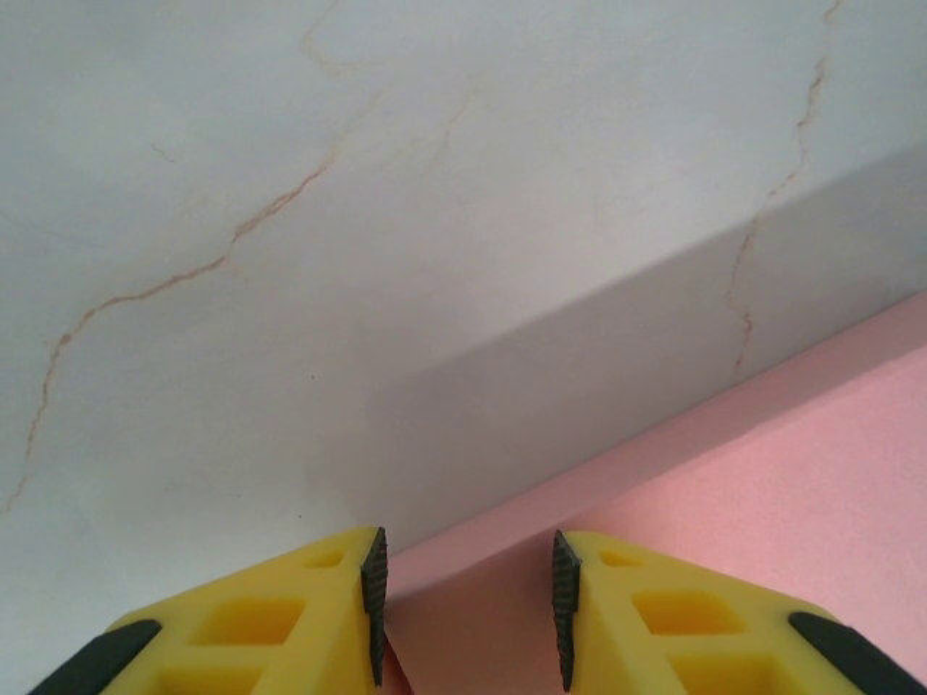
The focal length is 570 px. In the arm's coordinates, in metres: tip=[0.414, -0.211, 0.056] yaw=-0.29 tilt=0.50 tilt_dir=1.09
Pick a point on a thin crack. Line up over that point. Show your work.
Thin crack: pixel (739, 268)
Where the gripper would land: (458, 510)
Error right in the image ≈ 0.070 m
Error up in the image ≈ 0.055 m
Image right, in the arm's axes = (cos(yaw), sin(yaw)) = (cos(-0.29), sin(-0.29)) = (0.958, -0.286)
Image up, in the arm's axes = (-sin(yaw), cos(yaw)) = (0.286, 0.958)
Move = error right * image right + error up * image up = 0.070 * (0.958, -0.286) + 0.055 * (0.286, 0.958) = (0.083, 0.033) m
Goal = tip + move = (0.414, -0.211) + (0.083, 0.033) = (0.497, -0.178) m
Length of the move = sqrt(0.083^2 + 0.033^2) = 0.089 m
Already lined up (within 0.02 m)? 0.089 >= 0.02, so no
